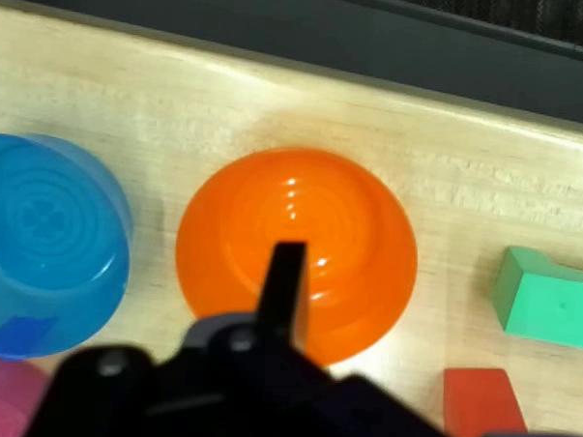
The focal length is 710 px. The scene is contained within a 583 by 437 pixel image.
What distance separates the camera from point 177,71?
0.379m

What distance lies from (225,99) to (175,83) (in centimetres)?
2.7

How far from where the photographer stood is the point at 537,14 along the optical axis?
51.99 inches

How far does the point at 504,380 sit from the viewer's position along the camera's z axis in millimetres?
407

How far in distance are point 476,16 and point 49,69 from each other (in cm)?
111.7

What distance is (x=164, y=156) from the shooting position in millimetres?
396

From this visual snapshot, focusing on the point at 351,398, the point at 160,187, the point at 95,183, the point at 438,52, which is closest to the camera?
the point at 351,398

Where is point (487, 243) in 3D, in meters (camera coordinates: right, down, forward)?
(0.110, 0.014, 0.389)

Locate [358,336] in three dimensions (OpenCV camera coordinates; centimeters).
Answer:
(3.8, 6.6, 39.4)

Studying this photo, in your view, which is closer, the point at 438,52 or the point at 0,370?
the point at 0,370

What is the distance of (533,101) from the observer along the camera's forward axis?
1381 millimetres

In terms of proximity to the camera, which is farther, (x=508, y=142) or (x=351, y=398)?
(x=508, y=142)

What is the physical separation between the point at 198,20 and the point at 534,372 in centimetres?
116.7

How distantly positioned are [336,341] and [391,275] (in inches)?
1.91

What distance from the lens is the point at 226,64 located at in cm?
37.7

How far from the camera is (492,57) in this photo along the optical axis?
1.365 meters

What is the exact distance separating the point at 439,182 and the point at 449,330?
3.58 inches

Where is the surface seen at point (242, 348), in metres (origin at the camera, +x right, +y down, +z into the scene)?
(-0.007, 0.020, 0.113)

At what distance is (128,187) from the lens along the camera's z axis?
0.405 metres

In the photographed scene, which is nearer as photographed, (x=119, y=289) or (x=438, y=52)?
(x=119, y=289)

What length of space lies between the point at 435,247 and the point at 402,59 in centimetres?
106.2

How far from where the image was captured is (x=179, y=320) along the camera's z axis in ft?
1.412

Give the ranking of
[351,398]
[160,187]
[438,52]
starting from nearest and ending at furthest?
1. [351,398]
2. [160,187]
3. [438,52]
